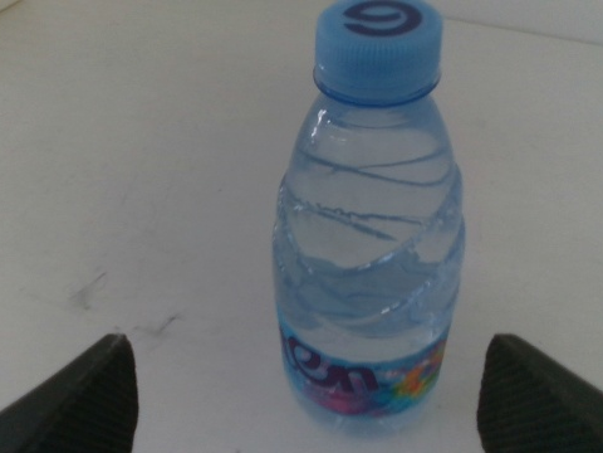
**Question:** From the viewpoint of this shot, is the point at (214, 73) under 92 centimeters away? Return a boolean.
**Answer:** True

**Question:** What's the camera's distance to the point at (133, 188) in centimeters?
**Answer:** 34.9

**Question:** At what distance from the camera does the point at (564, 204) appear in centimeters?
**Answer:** 33.6

